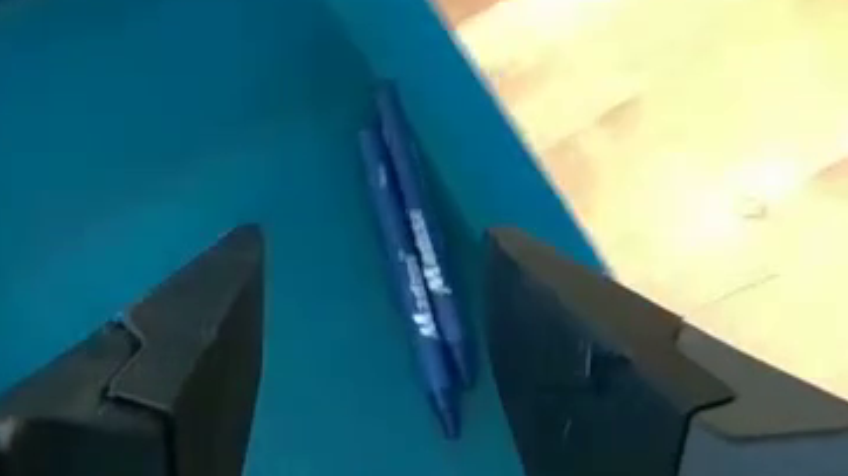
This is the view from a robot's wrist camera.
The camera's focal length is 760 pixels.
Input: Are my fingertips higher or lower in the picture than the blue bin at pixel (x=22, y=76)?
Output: In the picture, the fingertips appear lower than the blue bin at pixel (x=22, y=76).
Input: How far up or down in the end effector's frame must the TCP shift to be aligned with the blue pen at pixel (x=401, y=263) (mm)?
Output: It's 52 millimetres down in the gripper's frame.
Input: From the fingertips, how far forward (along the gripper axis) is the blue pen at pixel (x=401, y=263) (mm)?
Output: 91 millimetres forward.
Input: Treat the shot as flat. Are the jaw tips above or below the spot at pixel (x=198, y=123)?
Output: The jaw tips appear below the spot at pixel (x=198, y=123) in the shot.
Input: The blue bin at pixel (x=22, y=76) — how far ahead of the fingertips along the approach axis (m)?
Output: Estimated 0.129 metres.
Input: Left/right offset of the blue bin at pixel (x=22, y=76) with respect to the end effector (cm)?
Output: I'd say 10.2 centimetres left.
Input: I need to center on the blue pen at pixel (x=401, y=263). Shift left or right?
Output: Right.
